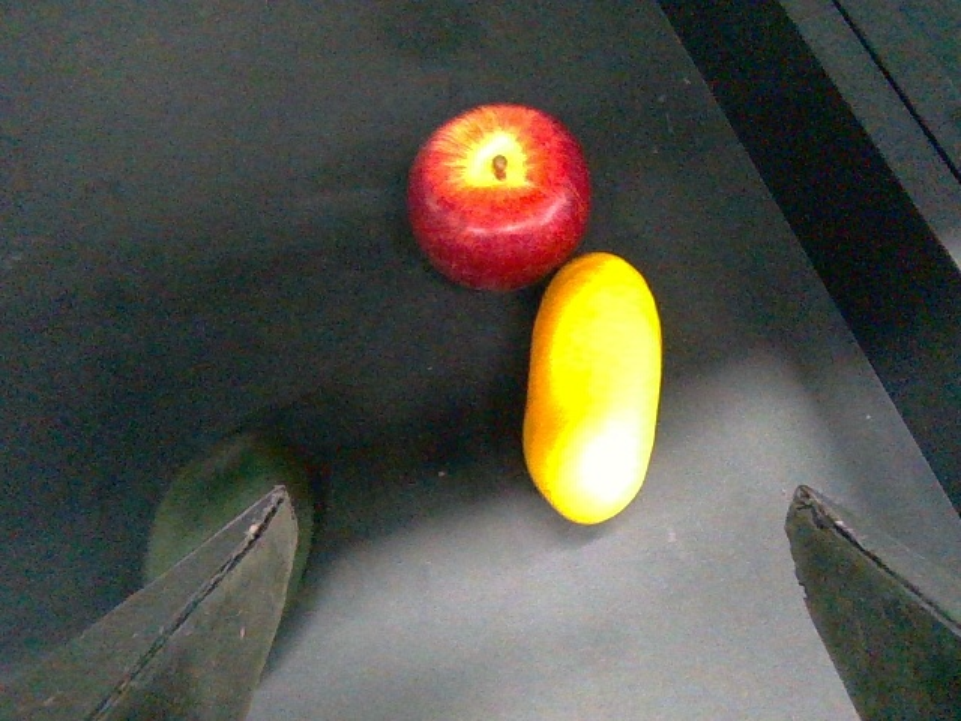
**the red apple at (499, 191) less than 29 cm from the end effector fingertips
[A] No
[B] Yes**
B

